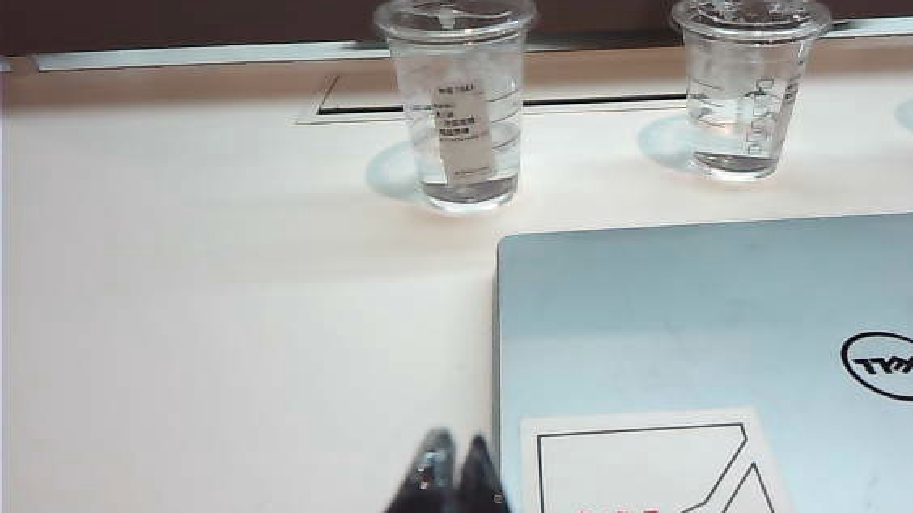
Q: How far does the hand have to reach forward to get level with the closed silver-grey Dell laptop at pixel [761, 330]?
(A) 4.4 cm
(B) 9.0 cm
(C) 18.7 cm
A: C
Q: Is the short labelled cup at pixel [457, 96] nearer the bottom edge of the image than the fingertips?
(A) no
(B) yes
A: A
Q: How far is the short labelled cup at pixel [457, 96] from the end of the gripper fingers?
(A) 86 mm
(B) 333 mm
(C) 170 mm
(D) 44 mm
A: B
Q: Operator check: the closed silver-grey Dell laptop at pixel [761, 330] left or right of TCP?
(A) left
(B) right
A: B
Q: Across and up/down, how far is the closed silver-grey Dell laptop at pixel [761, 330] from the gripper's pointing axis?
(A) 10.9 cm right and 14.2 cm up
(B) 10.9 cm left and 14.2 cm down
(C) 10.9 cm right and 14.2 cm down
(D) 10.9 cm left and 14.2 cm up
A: C
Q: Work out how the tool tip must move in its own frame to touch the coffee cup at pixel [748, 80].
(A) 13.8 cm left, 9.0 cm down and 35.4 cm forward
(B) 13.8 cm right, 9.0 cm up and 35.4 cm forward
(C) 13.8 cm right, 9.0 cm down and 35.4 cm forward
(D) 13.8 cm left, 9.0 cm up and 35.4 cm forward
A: C
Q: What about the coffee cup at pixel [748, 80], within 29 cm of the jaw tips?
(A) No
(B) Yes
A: A
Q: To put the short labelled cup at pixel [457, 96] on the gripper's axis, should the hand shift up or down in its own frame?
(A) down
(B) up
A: A
